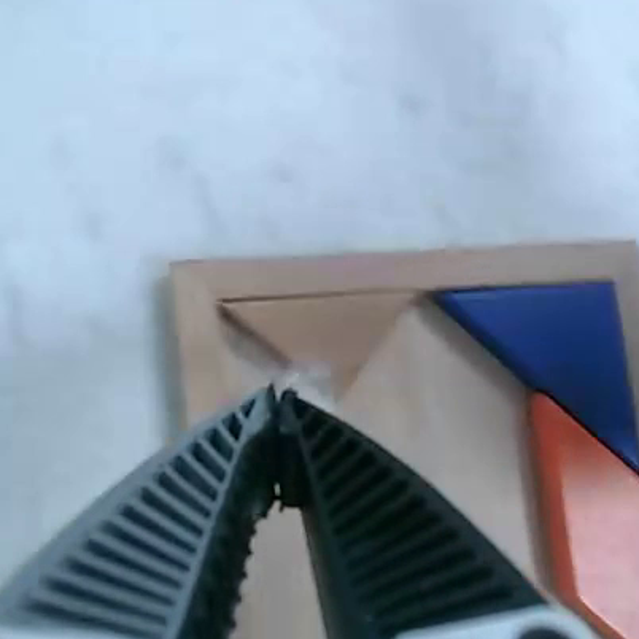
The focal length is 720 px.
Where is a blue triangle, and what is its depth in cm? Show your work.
Position in the image: (549, 350)
Endpoints: (532, 389), (612, 288)
Span in the image = √((612 − 532)² + (389 − 288)²) = 129 px
Real span ≈ 3.4 cm
Depth = focal length × real span ÷ span in the image = 720 × 3.4 ÷ 129 = 19.0 cm
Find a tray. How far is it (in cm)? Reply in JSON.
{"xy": [188, 334], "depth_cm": 16.3}
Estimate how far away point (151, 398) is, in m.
0.17
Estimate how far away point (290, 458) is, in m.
0.11
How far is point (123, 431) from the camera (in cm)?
16.3
